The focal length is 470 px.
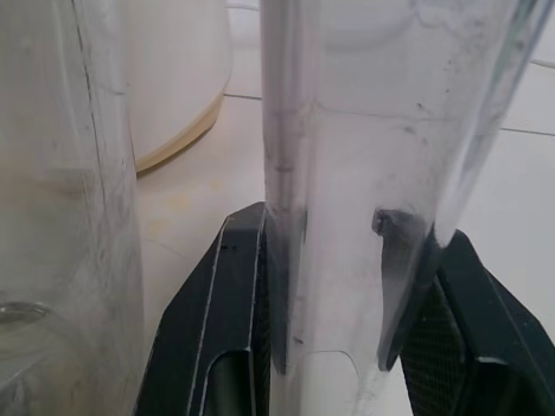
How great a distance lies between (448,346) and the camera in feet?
0.21

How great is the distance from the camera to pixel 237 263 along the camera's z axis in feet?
0.23

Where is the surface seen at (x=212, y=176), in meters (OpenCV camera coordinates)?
(-0.029, -0.015, 0.210)

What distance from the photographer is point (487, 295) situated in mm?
68

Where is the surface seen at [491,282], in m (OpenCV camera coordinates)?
(0.031, 0.011, 0.070)

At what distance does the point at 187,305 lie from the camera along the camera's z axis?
0.07 metres

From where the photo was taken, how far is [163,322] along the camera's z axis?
6.3cm

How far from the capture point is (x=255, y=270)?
0.07 meters

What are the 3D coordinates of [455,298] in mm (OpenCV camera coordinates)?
(25, 13, 66)

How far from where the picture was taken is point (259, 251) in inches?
2.83

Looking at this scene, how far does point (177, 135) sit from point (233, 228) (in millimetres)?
149

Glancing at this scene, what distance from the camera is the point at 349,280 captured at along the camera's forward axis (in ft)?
0.23

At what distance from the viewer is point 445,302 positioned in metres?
0.07
